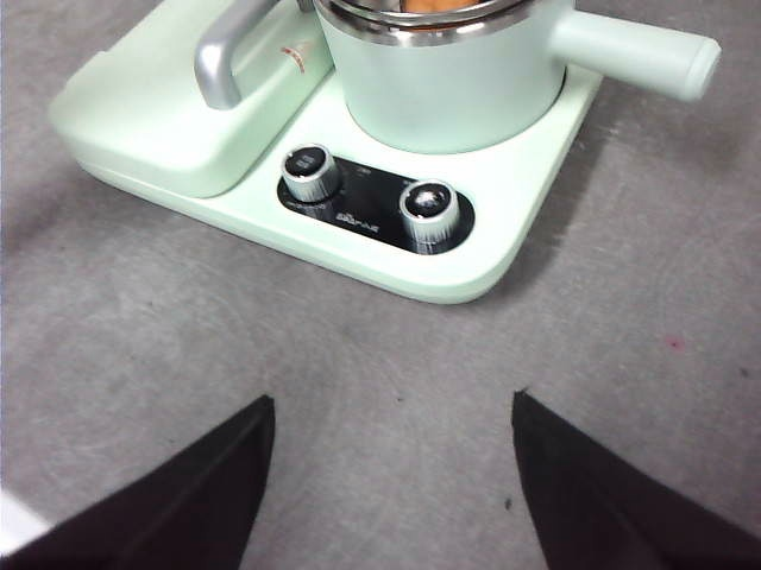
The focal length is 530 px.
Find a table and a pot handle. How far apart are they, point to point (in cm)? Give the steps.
Table: pixel (666, 393), depth ≈ 29.7 cm
Pot handle: pixel (636, 54), depth ≈ 27.8 cm
Gap in the image plane ≈ 18.1 cm
Depth gap = 29.7 − 27.8 = 1.9 cm
Straight-line distance = √(gap in the image plane² + depth gap²) = √(18.1² + 1.9²) = 18.2 cm
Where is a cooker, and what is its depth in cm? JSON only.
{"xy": [392, 254], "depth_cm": 30.9}
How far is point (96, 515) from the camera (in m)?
0.075
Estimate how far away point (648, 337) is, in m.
0.315
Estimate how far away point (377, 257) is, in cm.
31.1
